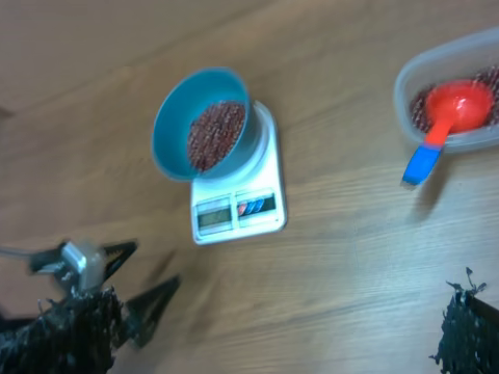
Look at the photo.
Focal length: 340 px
If I'm the end effector, what's the offset to the red scoop at pixel (458, 102) from my fingertips? -> right 19.3 centimeters; up 0.0 centimeters; forward 30.9 centimeters
For the white scale at pixel (237, 203), what's the left/right correction for the gripper? -> left 7.2 centimeters
Along the gripper's pointing direction, would the white scale at pixel (237, 203) lie beyond a 80 centimeters advance? Return a boolean. -> false
